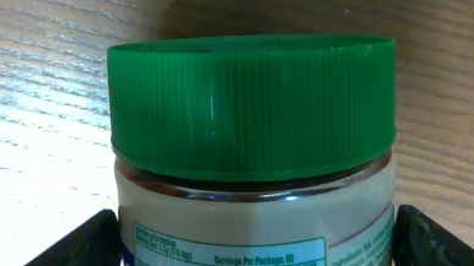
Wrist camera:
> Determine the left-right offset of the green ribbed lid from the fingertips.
0.001 m to the left
